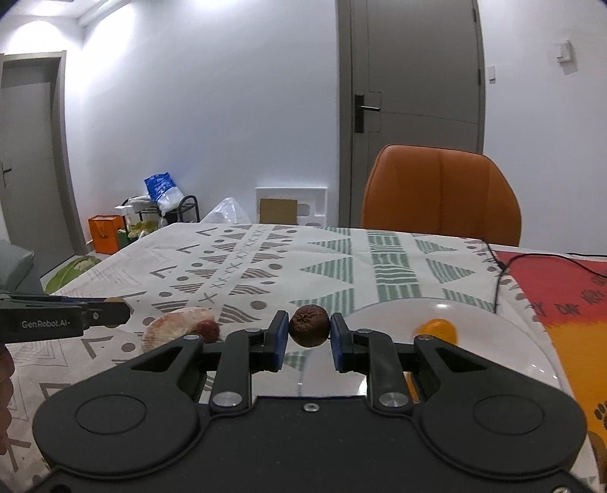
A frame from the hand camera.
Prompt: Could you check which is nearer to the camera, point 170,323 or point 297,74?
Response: Point 170,323.

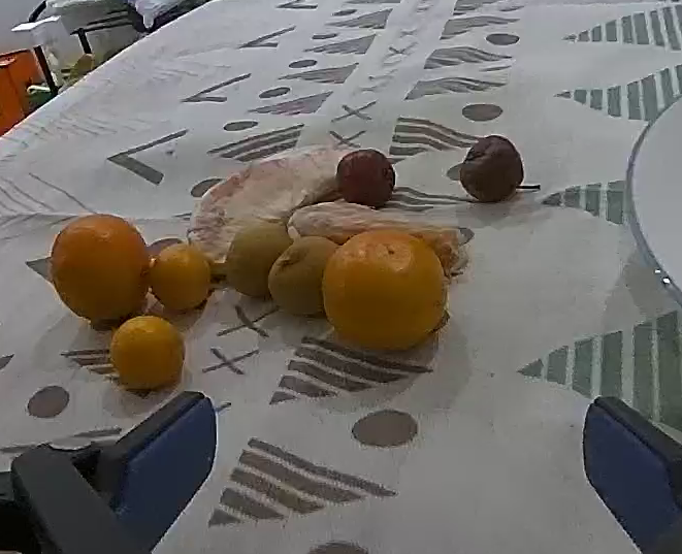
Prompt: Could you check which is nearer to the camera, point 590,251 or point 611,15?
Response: Point 590,251.

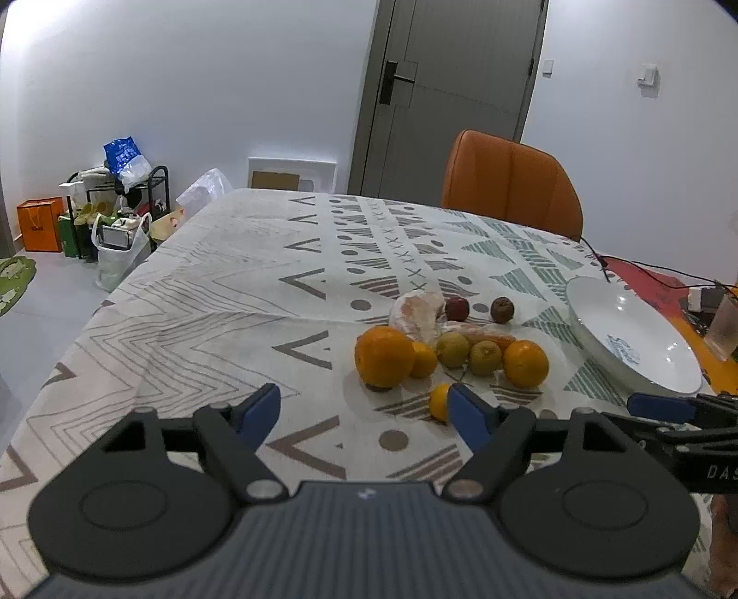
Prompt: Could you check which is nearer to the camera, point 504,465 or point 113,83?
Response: Point 504,465.

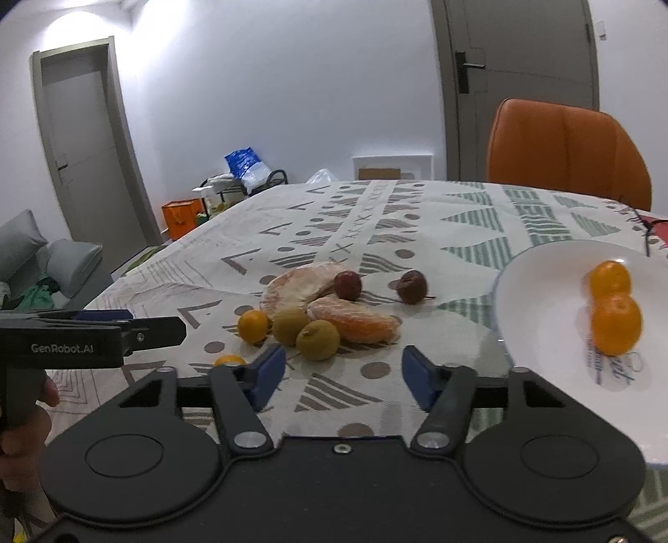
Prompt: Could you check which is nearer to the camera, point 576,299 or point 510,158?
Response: Point 576,299.

